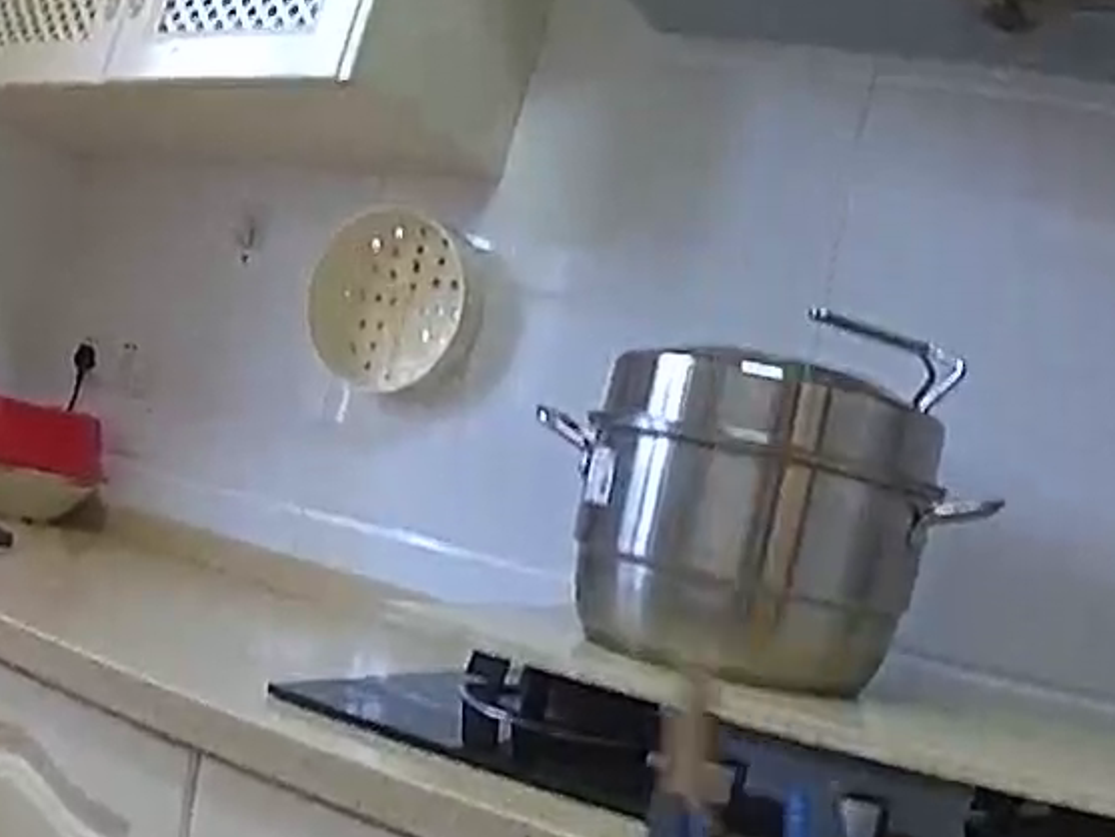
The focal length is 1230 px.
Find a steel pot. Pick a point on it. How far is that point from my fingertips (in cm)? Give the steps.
Where the fingertips would meet: at (722, 836), depth ≈ 13.1 cm
Steel pot: at (757, 505), depth ≈ 89.5 cm
Ahead = object depth − fingertip depth = 89.5 − 13.1 = 76.4 cm
Right of the fingertips ≈ 2.4 cm
Down from the fingertips ≈ -4.2 cm
Straight-line distance = √(ahead² + right² + down²) = √(76.4² + 2.4² + (-4.2)²) = 76.6 cm
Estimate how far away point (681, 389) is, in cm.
90.9
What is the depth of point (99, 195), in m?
1.59
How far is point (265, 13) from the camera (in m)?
1.15
